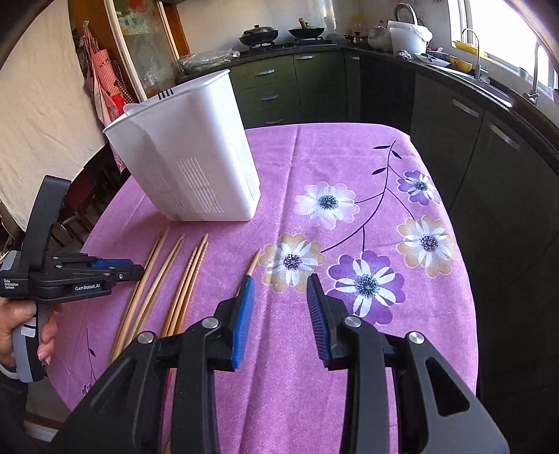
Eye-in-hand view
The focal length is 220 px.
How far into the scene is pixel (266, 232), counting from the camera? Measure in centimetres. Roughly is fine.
23 cm.
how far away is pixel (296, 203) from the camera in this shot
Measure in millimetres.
249 mm.
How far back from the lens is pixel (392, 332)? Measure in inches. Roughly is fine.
6 in.
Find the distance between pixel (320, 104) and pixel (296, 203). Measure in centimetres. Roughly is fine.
166 cm.
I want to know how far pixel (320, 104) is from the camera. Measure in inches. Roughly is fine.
60 in.
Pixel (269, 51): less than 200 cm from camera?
Yes.
